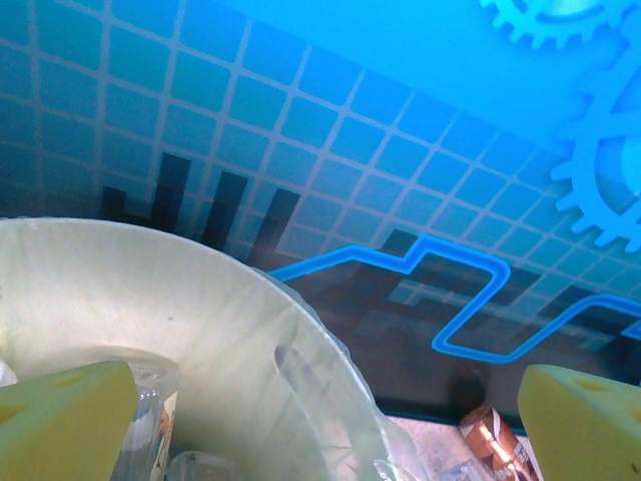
- Is the spot at column 175, row 110 or the spot at column 427, row 381 the nearer one?
- the spot at column 175, row 110
- Guess how far the spot at column 83, row 399 is from the lens.
- 7 centimeters
- How far into the scene is the spot at column 496, row 140, counting from the camera?
- 29 centimeters
- which one closer to camera, the spot at column 122, row 314 or the spot at column 253, row 197?
- the spot at column 122, row 314
- Could you tell me how far apart the spot at column 253, row 197 and the spot at column 122, row 314 really are?
- 13 centimeters
- From the camera, how far is the spot at column 517, row 164?
- 30 centimeters
